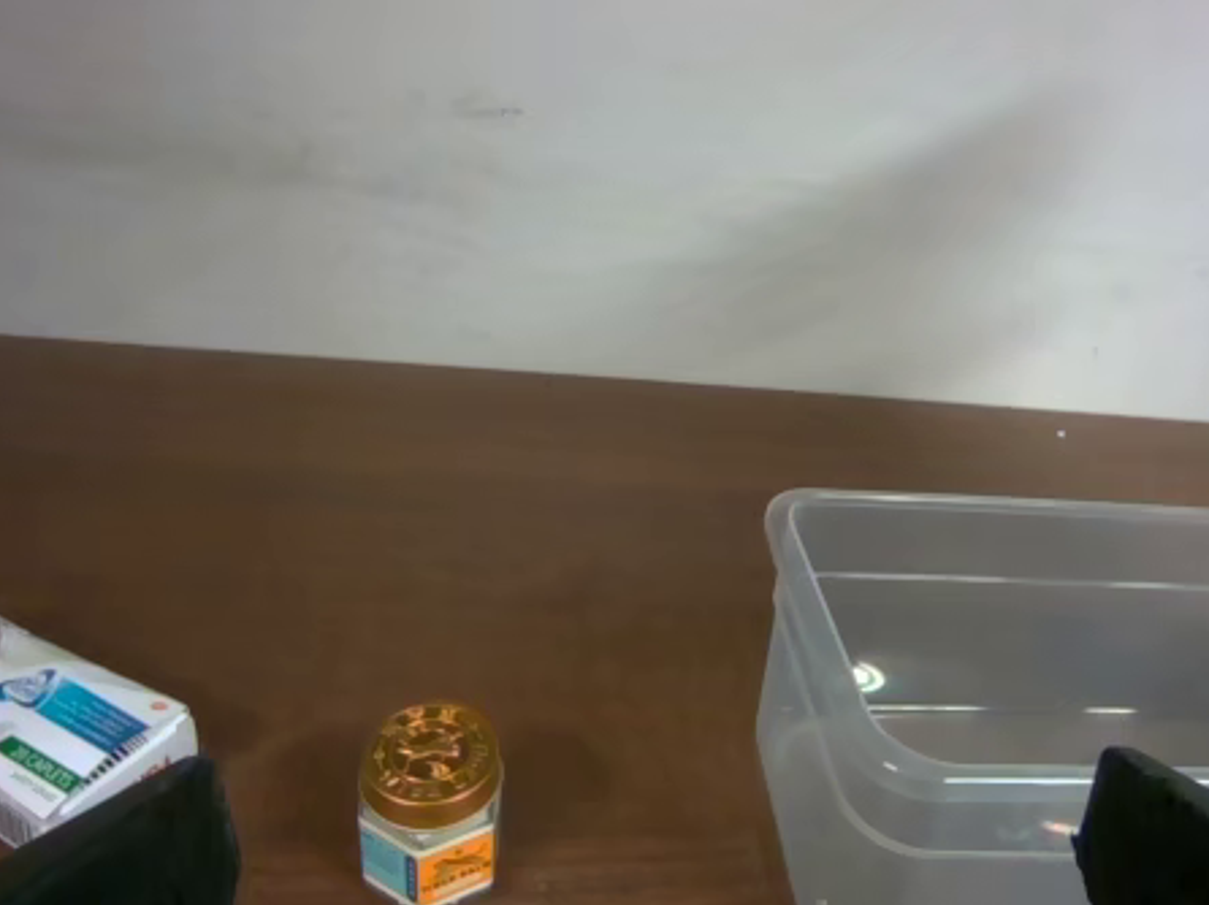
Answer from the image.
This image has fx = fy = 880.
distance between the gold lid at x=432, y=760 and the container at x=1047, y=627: 24.0 centimeters
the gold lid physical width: 3.8 centimeters
